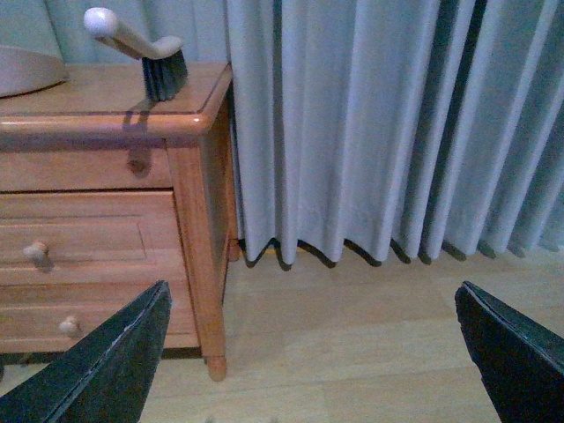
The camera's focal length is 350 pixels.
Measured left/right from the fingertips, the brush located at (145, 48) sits sixteen centimetres left.
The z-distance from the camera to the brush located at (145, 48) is thirty-nine centimetres.
